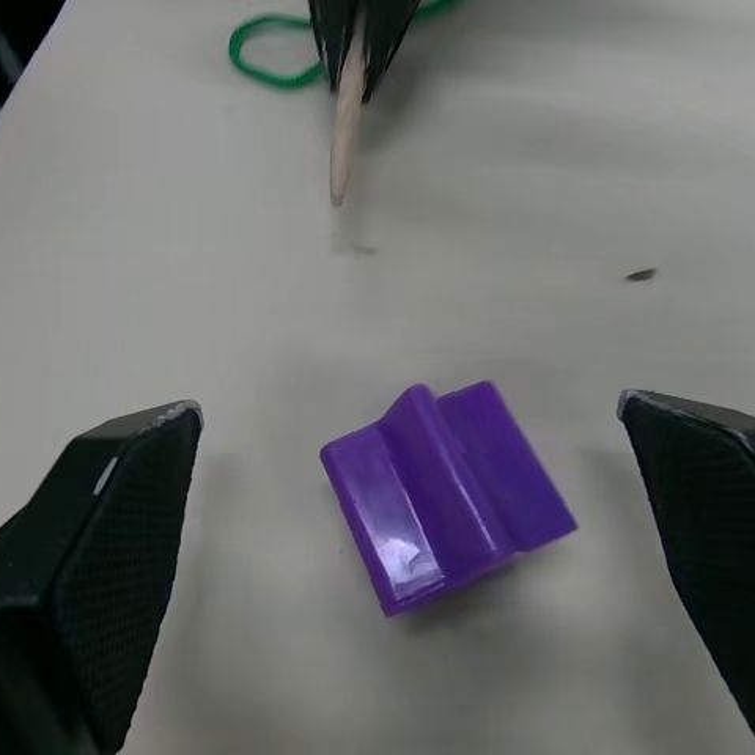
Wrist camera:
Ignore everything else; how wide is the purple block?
Maybe 3 cm.
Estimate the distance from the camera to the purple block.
The camera is 9 cm from the purple block.
